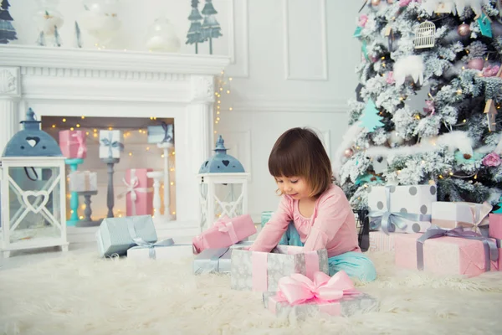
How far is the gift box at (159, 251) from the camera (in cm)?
193.4
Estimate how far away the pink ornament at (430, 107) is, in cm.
246.5
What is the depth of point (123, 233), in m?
2.047
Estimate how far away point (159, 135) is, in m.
3.166
